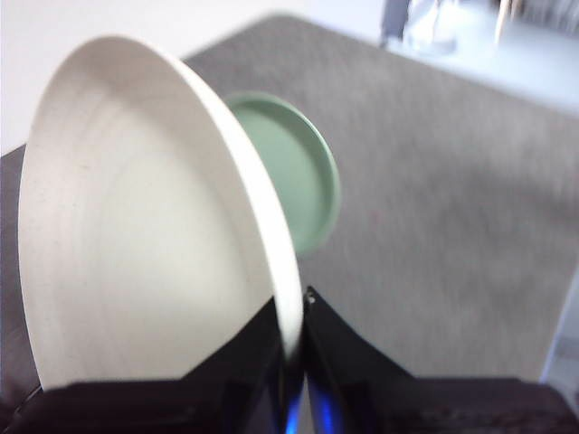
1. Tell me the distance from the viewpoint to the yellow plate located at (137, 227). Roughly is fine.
204 millimeters
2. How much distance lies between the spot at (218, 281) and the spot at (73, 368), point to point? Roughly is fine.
111 millimeters
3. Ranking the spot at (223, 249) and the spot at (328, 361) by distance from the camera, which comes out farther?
the spot at (223, 249)
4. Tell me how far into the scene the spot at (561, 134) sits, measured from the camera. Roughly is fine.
696 millimeters
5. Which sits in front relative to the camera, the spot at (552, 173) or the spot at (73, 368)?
the spot at (73, 368)
